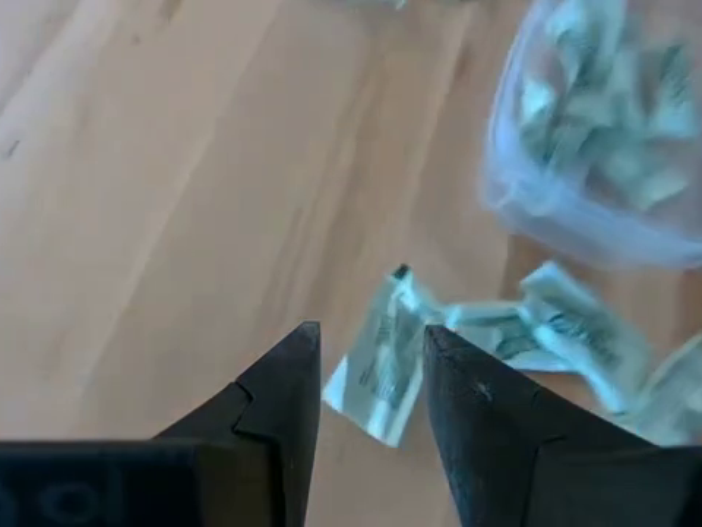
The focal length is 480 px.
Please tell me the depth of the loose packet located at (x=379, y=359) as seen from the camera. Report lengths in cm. The estimated depth of the loose packet located at (x=379, y=359) from the camera is 17.2 centimetres.
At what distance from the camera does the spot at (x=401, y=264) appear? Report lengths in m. Measured from the camera, the spot at (x=401, y=264) is 0.188 metres away.
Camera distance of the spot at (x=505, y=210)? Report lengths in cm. The distance between the lens and the spot at (x=505, y=210) is 19.9 centimetres.
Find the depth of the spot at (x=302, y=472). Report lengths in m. Relative to the camera, the spot at (x=302, y=472) sits at a depth of 0.083 metres.
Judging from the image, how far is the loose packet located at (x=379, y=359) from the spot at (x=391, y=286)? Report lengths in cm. The loose packet located at (x=379, y=359) and the spot at (x=391, y=286) are 2.8 centimetres apart.
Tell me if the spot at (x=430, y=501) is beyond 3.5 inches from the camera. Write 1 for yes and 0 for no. 1
